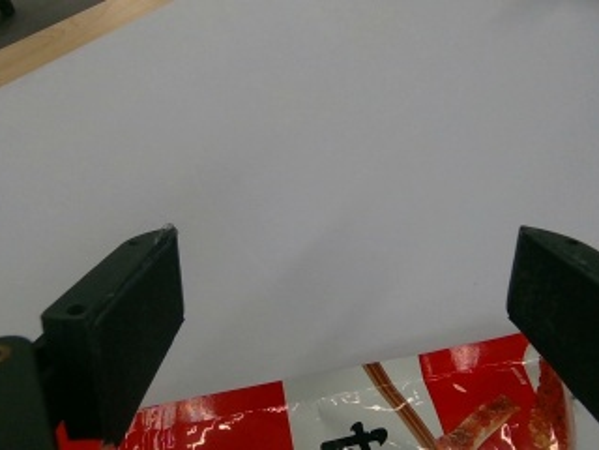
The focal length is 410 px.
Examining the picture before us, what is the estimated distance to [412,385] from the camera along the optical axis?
0.536 feet

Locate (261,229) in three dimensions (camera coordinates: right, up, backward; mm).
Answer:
(-21, -3, -224)

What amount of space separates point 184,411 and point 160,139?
0.560ft

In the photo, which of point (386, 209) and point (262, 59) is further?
point (262, 59)

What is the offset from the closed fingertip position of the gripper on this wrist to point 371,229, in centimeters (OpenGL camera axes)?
(2.9, 0.5, -10.7)

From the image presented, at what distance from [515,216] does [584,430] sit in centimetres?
10.6

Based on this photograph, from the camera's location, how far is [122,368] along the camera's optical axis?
7.2 cm

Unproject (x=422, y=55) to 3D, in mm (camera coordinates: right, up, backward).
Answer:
(91, 126, -301)

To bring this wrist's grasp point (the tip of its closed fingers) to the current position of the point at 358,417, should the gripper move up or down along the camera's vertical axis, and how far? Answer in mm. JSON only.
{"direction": "down", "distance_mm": 69}

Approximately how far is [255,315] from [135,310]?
4.90 inches

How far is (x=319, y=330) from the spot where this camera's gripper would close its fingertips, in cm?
8.9

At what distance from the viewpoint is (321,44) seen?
1.027 feet

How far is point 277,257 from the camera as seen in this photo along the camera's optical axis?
0.702 ft

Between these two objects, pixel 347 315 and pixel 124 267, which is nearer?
pixel 124 267

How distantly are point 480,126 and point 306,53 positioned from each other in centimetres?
13.8

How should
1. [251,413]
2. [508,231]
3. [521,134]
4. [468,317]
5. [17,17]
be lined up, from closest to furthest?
[251,413] < [468,317] < [508,231] < [521,134] < [17,17]

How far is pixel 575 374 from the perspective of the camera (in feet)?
0.257

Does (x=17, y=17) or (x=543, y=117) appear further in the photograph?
(x=17, y=17)

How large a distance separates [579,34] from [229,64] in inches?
10.57

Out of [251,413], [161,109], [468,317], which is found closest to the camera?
[251,413]

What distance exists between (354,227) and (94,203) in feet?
0.499

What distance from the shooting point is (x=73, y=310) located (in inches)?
2.61

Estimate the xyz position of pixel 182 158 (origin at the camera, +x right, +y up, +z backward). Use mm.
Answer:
(-73, 42, -254)

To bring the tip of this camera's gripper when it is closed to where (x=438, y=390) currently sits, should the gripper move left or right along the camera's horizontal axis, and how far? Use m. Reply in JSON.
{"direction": "right", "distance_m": 0.045}

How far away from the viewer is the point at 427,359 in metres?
0.168

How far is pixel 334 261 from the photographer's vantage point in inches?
8.31

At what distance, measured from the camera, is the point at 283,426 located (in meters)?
0.162
